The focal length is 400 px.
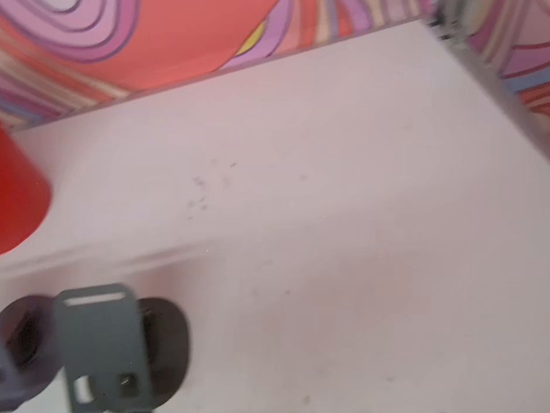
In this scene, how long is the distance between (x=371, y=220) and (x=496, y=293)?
10.4cm

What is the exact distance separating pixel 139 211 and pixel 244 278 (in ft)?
0.431

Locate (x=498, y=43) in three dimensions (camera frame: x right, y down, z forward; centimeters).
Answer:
(24.9, -17.1, 47.2)

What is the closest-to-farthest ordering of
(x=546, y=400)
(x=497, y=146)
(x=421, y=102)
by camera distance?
(x=546, y=400), (x=497, y=146), (x=421, y=102)

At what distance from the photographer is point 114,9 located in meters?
0.444

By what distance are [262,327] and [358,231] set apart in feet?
0.371

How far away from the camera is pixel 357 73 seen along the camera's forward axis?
470 mm

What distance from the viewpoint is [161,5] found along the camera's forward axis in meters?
0.453

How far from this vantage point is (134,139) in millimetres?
443

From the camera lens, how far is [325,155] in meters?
0.402

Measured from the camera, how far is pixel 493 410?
26.1 centimetres

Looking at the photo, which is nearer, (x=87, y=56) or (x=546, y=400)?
(x=546, y=400)

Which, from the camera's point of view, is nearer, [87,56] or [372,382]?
[372,382]

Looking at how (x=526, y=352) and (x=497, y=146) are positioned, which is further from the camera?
(x=497, y=146)

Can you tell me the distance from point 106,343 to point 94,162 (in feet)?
0.798

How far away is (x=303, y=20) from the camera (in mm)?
509

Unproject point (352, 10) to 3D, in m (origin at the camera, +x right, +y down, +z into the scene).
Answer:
(0.096, -0.231, 0.515)

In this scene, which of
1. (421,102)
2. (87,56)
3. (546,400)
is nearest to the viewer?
(546,400)

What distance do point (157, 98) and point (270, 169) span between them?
185 mm

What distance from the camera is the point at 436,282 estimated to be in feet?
1.030

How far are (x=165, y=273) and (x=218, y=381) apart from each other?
0.101 m

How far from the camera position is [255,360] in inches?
11.37

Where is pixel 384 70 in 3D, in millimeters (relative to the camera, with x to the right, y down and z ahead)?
(122, -144, 467)
